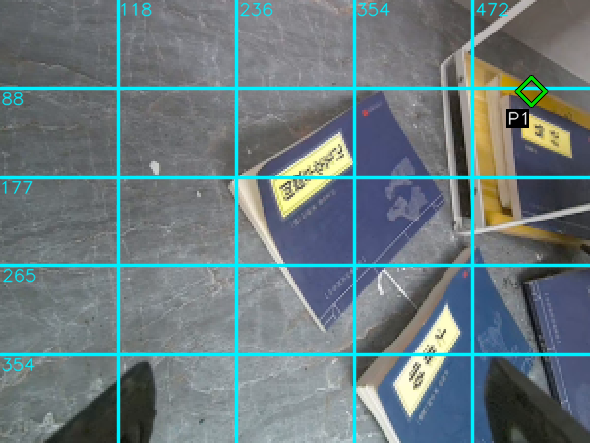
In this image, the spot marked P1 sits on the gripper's right.
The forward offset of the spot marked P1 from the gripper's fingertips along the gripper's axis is 0.35 m.
